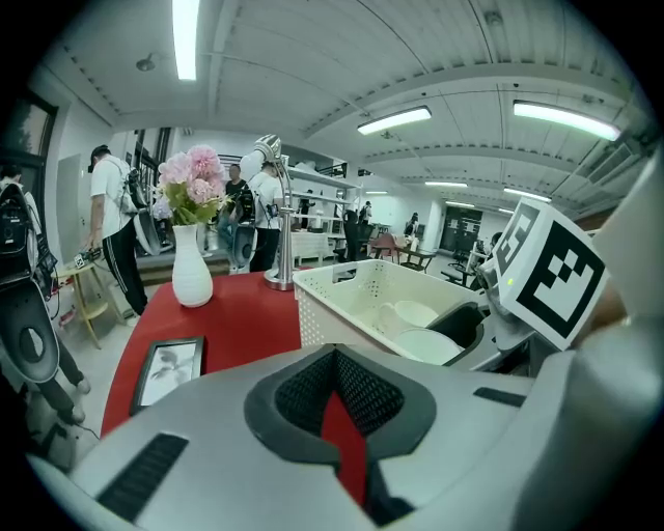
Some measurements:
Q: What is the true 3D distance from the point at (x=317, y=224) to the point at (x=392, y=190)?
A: 3.77 m
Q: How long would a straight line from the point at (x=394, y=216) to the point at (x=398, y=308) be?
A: 5.32 m
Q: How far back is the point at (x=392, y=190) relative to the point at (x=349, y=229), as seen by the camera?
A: 2.70 m
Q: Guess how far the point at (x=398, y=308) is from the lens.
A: 0.25 m
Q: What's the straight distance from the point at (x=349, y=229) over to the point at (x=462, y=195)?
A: 5.33 m
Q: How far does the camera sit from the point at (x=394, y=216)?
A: 4.86 m
